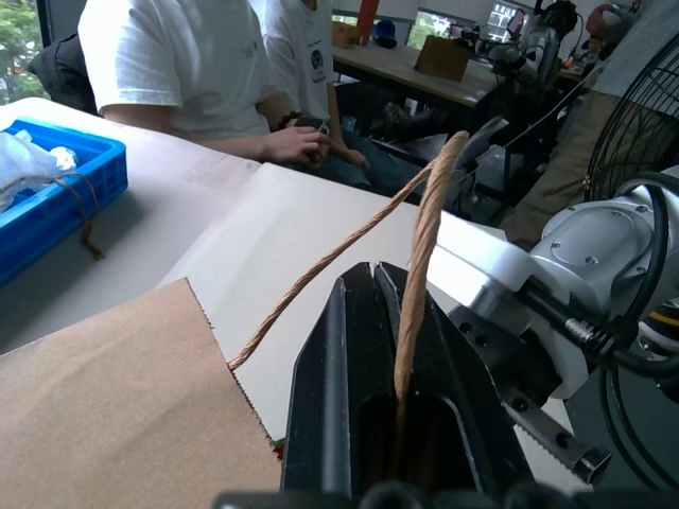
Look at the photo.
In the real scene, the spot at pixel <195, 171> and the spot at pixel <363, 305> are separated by 56 centimetres, point to point.
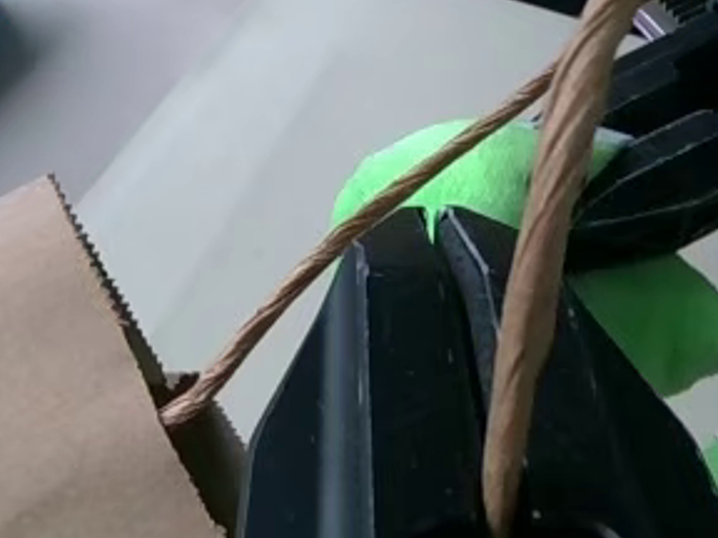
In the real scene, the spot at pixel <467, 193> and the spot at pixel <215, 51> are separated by 42 centimetres, point to point.
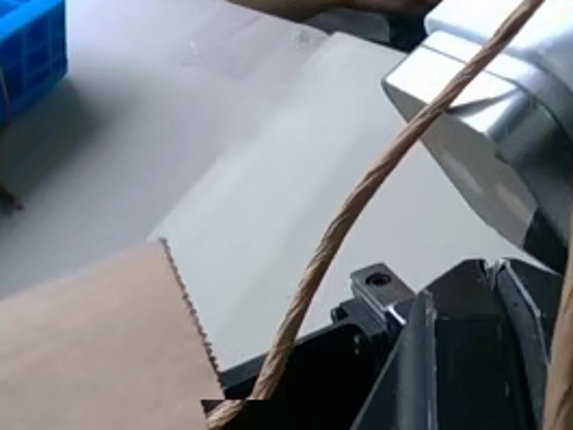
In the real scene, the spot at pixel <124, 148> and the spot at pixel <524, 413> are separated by 45 centimetres, point to point.
